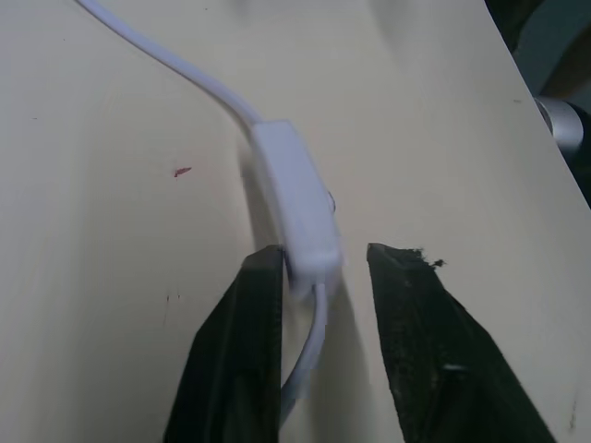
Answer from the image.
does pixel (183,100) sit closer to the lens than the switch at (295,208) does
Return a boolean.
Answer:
False
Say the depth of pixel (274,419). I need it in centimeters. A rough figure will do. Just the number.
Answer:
7
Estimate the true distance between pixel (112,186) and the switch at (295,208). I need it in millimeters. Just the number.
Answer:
81
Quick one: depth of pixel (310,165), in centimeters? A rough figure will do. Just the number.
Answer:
11
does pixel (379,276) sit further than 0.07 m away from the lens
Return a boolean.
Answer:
True
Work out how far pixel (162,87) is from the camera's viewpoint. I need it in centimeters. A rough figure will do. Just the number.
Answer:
16
